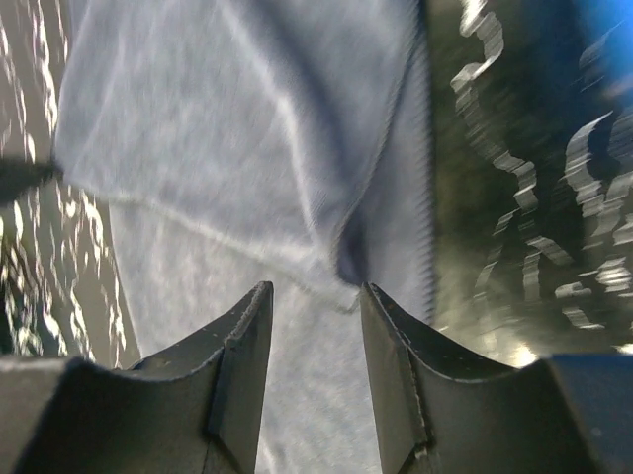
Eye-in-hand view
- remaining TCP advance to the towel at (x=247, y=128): 13 cm.
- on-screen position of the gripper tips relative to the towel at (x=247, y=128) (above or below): Below.
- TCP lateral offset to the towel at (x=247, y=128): Left: 4 cm.
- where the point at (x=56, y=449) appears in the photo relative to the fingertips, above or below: Below.
